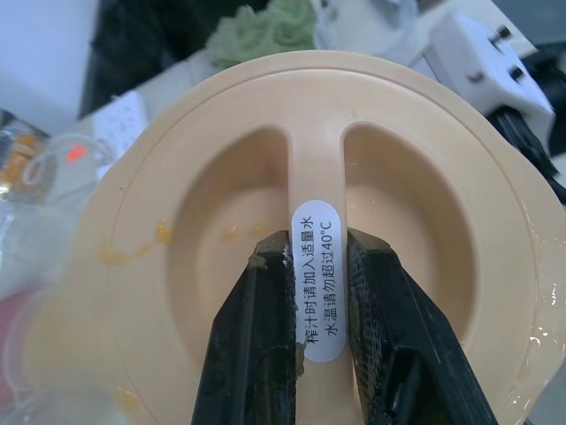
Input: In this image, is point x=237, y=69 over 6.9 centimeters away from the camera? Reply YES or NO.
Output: YES
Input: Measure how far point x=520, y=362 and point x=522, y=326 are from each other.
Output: 0.9 centimeters
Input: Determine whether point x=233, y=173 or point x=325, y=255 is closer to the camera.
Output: Point x=325, y=255
